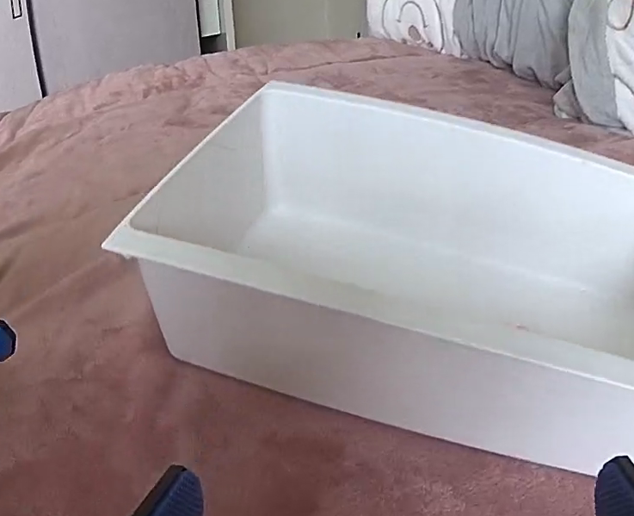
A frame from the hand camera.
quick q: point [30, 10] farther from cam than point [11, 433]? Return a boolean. true
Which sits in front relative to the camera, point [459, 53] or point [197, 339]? point [197, 339]
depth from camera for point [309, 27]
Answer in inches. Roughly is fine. 112 inches
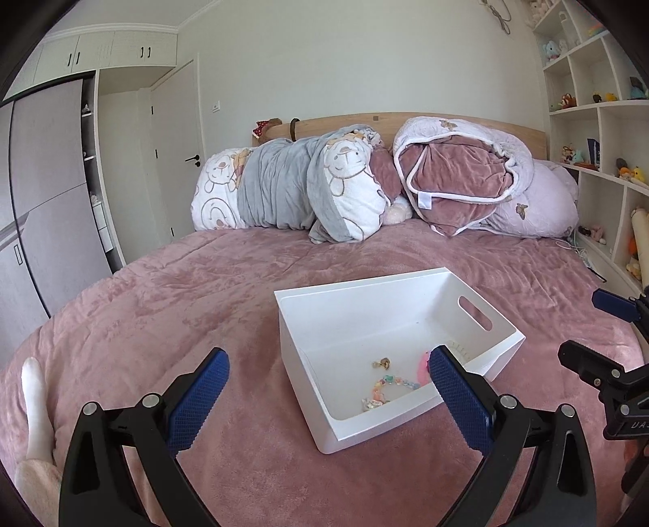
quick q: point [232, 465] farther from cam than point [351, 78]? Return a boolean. false
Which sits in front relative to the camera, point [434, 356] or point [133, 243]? point [434, 356]
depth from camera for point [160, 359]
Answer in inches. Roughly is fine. 15 inches
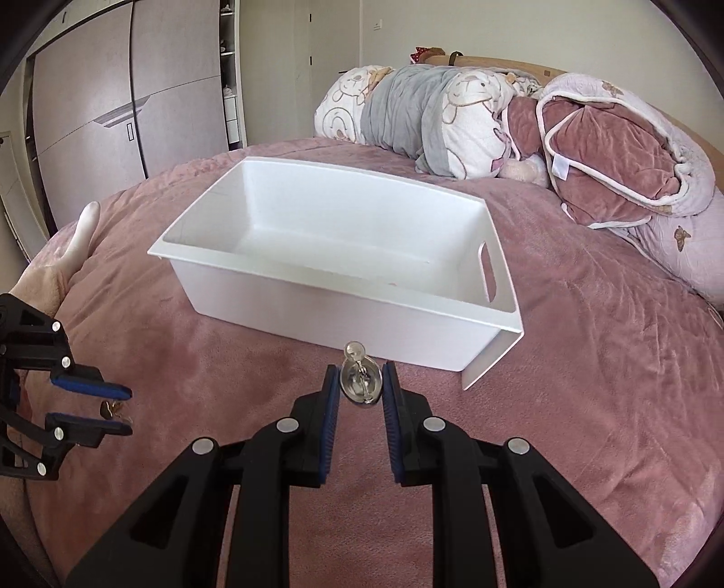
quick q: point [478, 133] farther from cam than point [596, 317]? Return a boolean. true
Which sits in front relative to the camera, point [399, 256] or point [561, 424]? point [561, 424]
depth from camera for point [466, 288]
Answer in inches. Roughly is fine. 12 inches
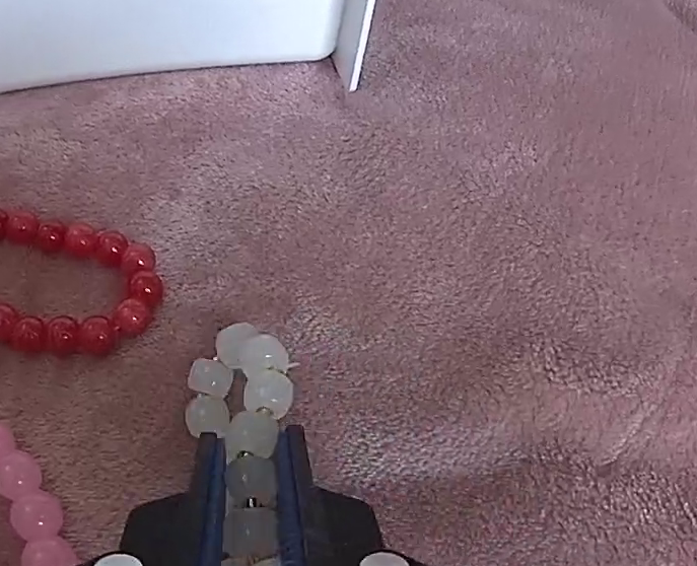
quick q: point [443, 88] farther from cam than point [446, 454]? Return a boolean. true
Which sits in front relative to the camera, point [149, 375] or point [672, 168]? point [149, 375]
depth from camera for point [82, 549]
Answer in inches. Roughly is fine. 5 inches
